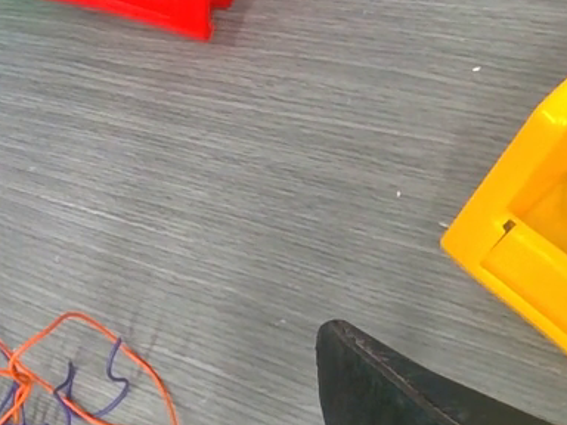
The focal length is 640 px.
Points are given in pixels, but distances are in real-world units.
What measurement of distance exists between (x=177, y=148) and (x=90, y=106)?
5.7 centimetres

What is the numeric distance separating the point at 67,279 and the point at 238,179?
100mm

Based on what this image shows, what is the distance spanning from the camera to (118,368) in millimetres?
288

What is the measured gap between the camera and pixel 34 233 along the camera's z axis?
31.5 cm

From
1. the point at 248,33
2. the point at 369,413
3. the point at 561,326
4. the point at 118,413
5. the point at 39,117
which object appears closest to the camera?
the point at 369,413

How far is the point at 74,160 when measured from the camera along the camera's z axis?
0.318m

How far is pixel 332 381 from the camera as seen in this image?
140 mm

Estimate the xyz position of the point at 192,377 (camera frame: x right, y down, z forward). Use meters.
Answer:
(-0.041, 0.073, 0.279)

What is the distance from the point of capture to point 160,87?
1.029ft

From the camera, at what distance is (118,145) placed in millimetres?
313

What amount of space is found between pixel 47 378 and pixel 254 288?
0.375 ft

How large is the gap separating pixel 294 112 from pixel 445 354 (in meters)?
0.120

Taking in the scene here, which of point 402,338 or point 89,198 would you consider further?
point 89,198

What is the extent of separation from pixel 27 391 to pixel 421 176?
20.8 centimetres

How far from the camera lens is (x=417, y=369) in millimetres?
114

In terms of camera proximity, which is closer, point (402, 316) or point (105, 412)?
point (402, 316)

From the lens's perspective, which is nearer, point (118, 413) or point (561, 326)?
point (561, 326)

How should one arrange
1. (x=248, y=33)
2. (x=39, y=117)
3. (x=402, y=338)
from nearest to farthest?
1. (x=402, y=338)
2. (x=248, y=33)
3. (x=39, y=117)

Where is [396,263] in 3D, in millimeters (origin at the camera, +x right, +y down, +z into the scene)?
(44, 21, 269)

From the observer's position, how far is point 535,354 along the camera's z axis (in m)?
0.250

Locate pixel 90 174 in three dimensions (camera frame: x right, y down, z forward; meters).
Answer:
(-0.097, -0.019, 0.314)

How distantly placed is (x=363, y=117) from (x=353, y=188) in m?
0.031

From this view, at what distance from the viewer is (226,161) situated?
0.297m
